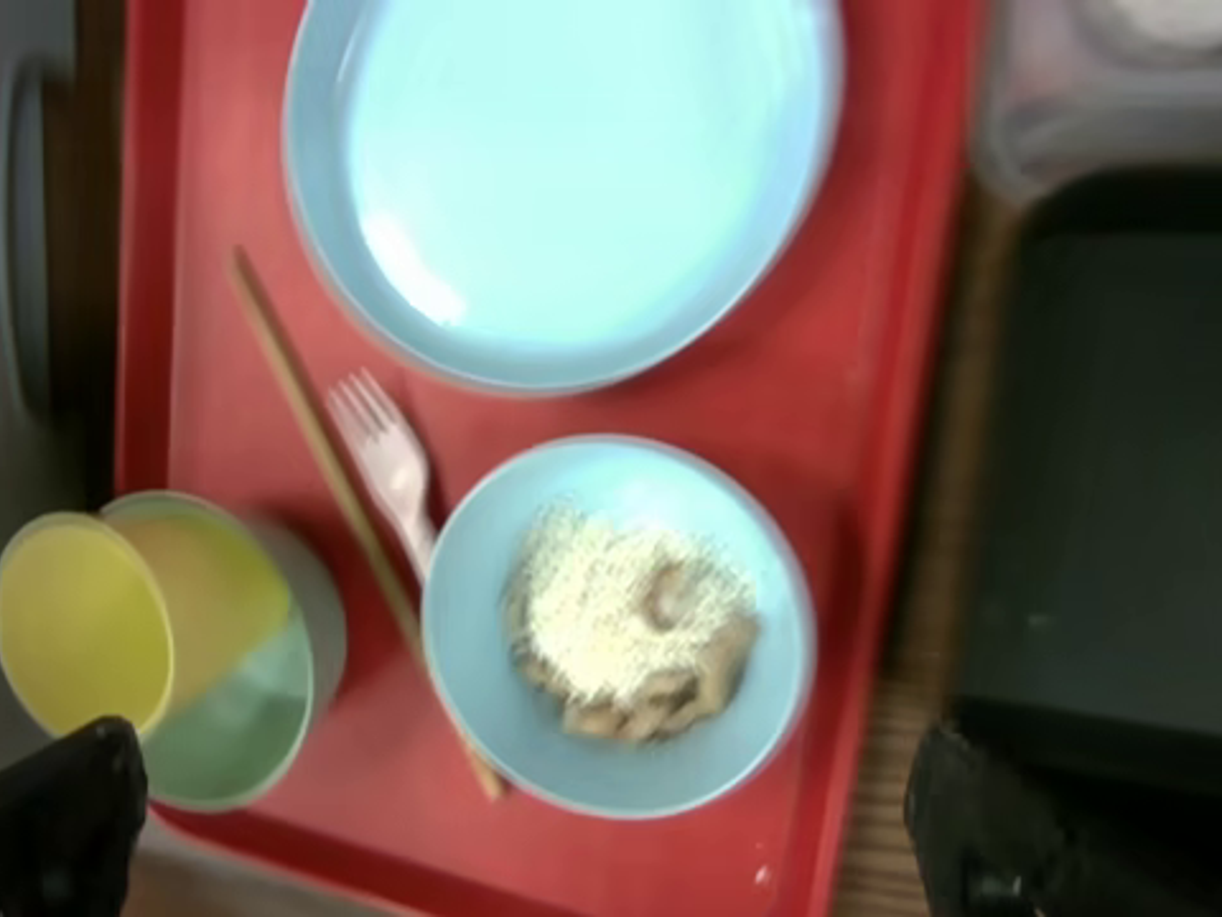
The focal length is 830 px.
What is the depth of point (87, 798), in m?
0.083
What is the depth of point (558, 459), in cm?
25.6
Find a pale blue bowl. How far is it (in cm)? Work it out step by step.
Pixel: (630, 480)
Opposite edges: (478, 486), (759, 767)
Span in pixels = √((759 - 478)² + (767 - 486)²) = 397 px
Physical span ≈ 12.0 cm
Distance from the camera = focal length × physical span / span in pixels = 830 × 12.0 / 397 = 25.1 cm
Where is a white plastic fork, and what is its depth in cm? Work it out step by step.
Pixel: (370, 421)
Opposite edges: (369, 488), (426, 459)
Span in pixels = √((426 - 369)² + (488 - 459)²) = 64 px
Physical span ≈ 2.5 cm
Distance from the camera = focal length × physical span / span in pixels = 830 × 2.5 / 64 = 32.4 cm
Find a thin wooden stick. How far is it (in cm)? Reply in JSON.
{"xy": [263, 317], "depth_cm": 32.9}
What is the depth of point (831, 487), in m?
0.271
